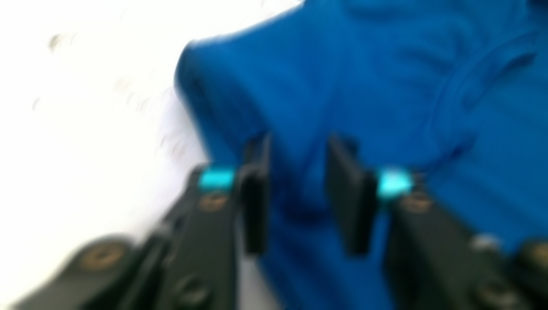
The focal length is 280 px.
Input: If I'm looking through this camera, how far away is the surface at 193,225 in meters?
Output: 0.063
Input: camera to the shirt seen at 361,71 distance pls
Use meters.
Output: 0.170
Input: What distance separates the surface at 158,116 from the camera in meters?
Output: 0.141
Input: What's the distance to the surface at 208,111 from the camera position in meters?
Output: 0.134
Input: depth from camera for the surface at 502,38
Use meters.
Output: 0.206
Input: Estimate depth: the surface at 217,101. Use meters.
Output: 0.116
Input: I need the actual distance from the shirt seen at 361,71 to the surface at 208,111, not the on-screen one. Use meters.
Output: 0.096
